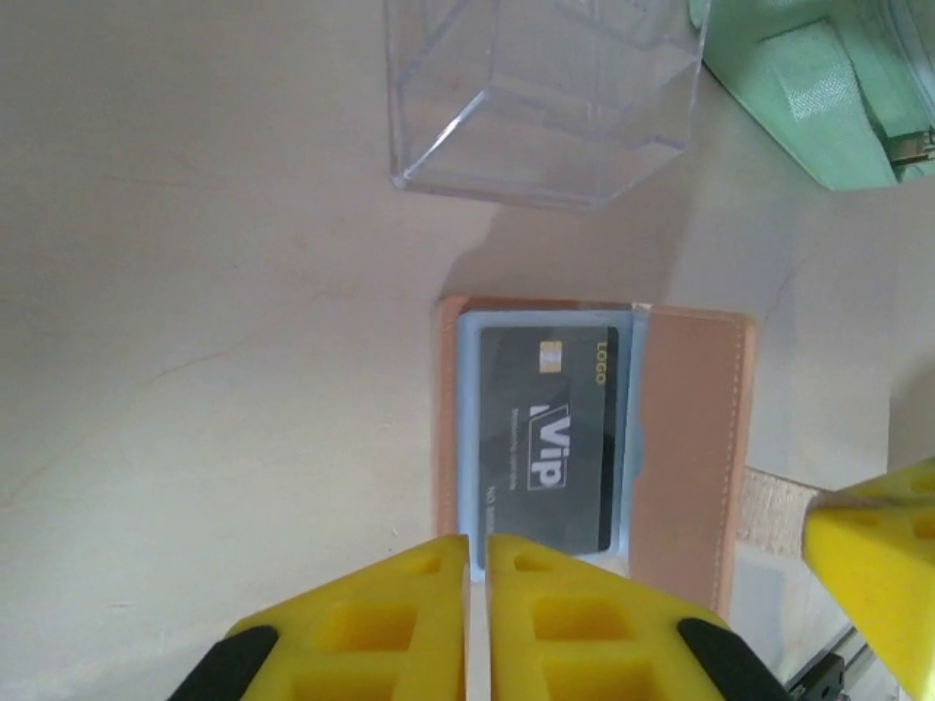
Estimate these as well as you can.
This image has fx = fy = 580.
How far past the fingertips, in the pointing direction, is the dark grey VIP credit card? It's 0.090 metres.
